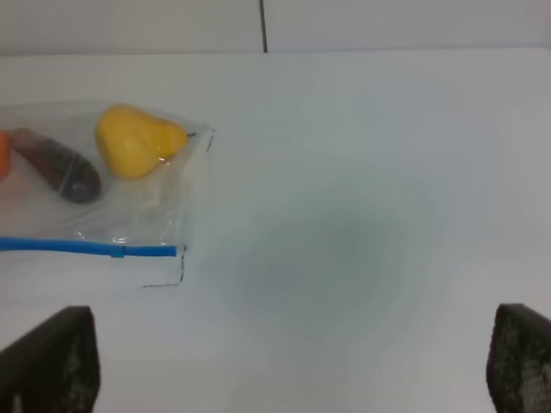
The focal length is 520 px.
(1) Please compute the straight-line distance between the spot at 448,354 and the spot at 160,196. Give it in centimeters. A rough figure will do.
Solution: 32 cm.
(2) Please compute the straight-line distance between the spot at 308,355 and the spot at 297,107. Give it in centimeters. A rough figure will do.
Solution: 34 cm.
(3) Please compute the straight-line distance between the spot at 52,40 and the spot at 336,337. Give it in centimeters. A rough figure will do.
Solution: 64 cm.
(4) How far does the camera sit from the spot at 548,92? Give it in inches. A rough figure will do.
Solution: 25 in.
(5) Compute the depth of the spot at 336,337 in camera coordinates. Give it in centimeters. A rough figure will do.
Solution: 43 cm.
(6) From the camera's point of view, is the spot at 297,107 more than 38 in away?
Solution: Nope.
